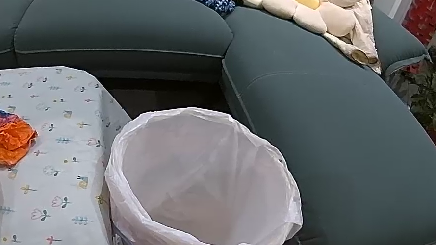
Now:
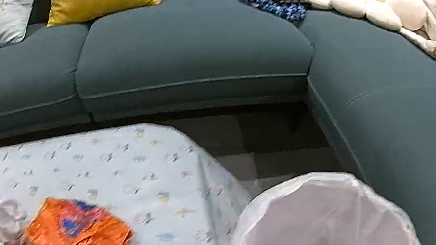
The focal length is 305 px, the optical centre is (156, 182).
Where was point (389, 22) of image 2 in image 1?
[314, 25]
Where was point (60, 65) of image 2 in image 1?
[4, 22]
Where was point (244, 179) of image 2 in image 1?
hidden
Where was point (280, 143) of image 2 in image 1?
hidden
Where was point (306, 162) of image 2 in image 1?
hidden
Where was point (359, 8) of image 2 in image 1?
[288, 10]
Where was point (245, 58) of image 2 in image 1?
[168, 35]
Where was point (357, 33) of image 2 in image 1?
[280, 30]
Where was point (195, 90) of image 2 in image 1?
[118, 58]
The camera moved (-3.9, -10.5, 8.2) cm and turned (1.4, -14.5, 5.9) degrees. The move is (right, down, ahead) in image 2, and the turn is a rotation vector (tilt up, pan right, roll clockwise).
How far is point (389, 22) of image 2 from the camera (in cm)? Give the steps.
In image 1: (314, 25)
Lens distortion: too large to triangulate
Depth by eye ≈ 73.5 cm
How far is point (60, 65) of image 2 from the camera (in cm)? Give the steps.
In image 1: (4, 22)
Lens distortion: too large to triangulate
Depth by eye ≈ 81.4 cm
